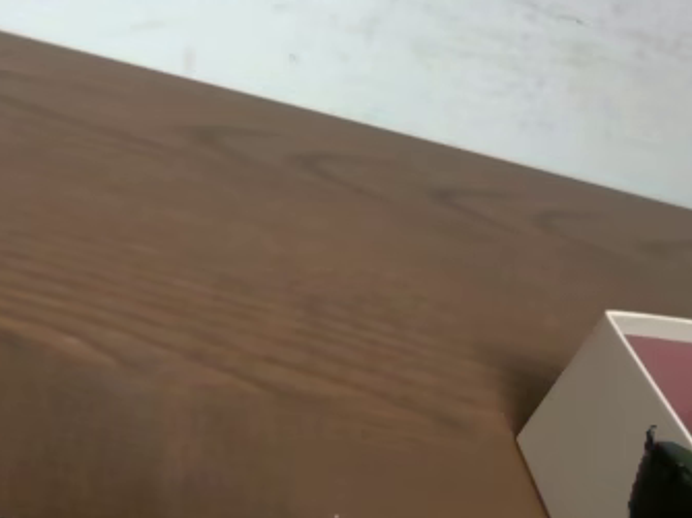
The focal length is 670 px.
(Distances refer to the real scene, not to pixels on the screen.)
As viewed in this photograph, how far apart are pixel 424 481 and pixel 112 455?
5.52 inches

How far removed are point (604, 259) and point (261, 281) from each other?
30.0cm

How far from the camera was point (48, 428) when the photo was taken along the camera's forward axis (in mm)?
274

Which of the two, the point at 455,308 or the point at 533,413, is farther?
the point at 455,308

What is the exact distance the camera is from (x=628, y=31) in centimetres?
58.1

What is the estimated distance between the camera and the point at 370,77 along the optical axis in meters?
0.593

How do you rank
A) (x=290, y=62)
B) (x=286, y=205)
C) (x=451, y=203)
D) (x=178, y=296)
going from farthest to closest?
(x=290, y=62) → (x=451, y=203) → (x=286, y=205) → (x=178, y=296)

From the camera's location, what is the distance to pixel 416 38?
1.887 ft

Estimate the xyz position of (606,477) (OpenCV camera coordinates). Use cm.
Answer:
(10.8, 9.2, 28.9)

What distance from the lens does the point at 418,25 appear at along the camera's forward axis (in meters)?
0.569

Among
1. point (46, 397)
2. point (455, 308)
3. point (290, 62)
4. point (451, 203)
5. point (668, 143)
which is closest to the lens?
point (46, 397)

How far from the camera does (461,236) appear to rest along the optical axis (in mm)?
508

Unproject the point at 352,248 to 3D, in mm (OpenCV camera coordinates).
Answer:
(3, -7, 451)

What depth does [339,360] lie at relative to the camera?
0.362m

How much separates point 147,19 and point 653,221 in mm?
488

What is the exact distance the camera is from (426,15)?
56.4 cm

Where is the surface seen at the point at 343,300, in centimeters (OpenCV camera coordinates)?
(-0.2, 2.5, 40.5)

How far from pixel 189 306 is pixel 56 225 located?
95mm

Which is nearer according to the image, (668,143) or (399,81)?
(399,81)

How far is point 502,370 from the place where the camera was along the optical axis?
0.397m

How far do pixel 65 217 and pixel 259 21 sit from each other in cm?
26.5
